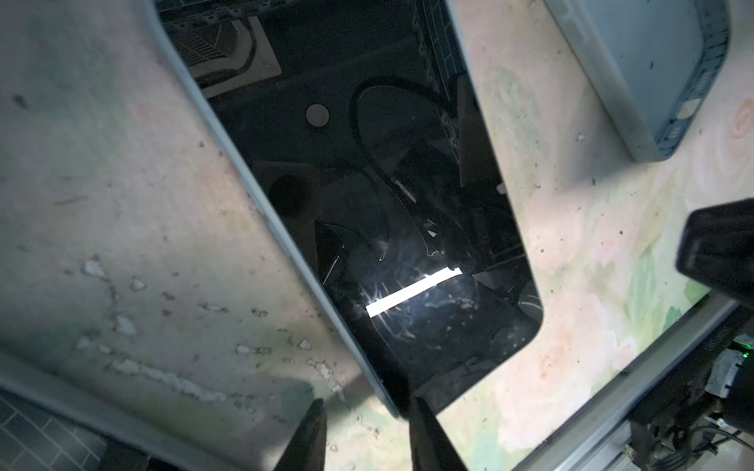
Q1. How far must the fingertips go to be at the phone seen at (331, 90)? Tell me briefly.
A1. It's 99 mm.

